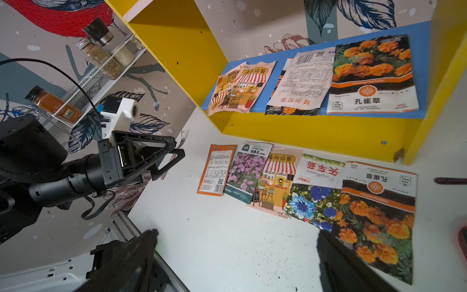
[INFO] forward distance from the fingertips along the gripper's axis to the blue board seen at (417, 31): 28.1 cm
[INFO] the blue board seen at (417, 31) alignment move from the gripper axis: 32.0 cm to the right and 12.6 cm up
